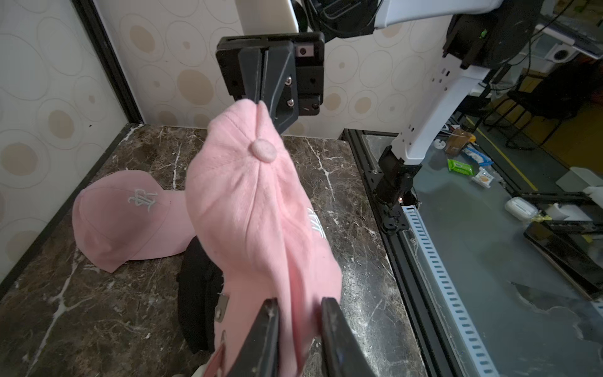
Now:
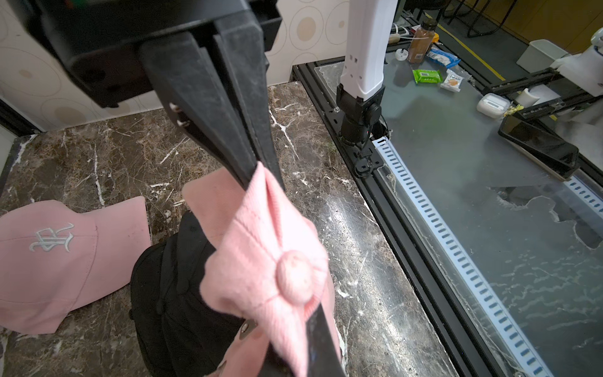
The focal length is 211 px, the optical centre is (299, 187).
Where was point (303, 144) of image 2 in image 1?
[341, 191]
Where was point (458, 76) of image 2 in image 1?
[490, 175]
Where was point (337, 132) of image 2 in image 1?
[372, 189]
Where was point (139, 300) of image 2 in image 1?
[190, 266]
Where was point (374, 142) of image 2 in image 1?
[403, 208]
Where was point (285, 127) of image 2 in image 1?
[328, 173]
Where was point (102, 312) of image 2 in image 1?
[150, 270]
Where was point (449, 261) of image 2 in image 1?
[460, 337]
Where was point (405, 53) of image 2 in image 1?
[443, 143]
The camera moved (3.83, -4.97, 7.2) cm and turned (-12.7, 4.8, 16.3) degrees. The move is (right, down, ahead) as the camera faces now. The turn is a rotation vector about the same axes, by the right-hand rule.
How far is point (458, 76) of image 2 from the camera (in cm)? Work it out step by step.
Same point in image 1: (490, 175)
Lens distortion: small, but non-square pixels can throw off triangulation
Depth by eye ≈ 65.1 cm
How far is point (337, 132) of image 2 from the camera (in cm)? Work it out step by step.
Same point in image 1: (372, 189)
Lens distortion: small
Corrected for the turn = (372, 189) rotated by (12.7, -4.8, -16.3) degrees = (346, 124)
Parallax in x = 346 − 337 = 9 px, too small to triangulate
Depth by eye ≈ 52.8 cm
